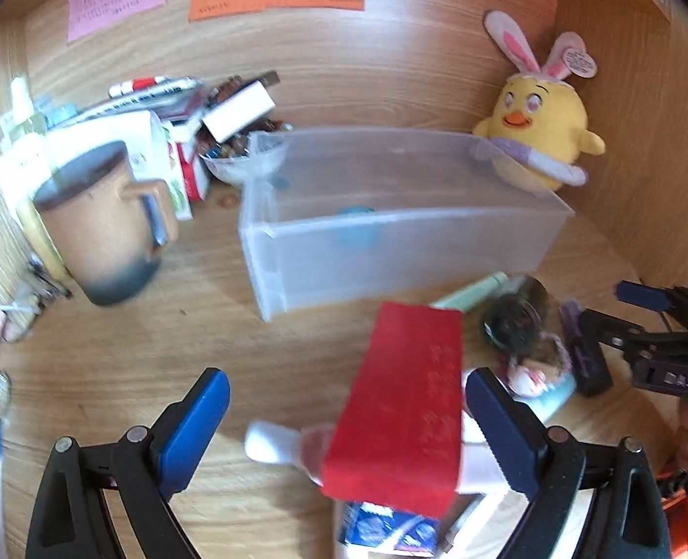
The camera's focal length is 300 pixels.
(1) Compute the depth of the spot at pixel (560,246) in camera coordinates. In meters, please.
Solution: 0.285 m
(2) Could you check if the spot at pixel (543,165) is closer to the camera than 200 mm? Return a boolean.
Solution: false
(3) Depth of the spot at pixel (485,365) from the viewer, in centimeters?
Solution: 18.3 cm
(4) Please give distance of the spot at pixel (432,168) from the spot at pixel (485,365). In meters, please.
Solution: 0.233 m
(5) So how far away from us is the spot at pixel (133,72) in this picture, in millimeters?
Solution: 238 mm
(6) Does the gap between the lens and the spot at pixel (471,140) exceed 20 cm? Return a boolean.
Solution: true
